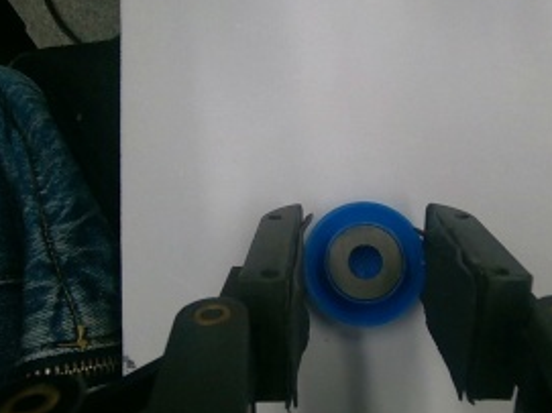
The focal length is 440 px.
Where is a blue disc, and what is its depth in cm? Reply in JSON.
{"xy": [363, 245], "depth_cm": 10.4}
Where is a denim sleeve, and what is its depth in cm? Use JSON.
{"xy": [7, 247], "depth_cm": 16.3}
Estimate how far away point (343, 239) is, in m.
0.10
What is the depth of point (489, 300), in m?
0.07
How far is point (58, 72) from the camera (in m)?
0.25
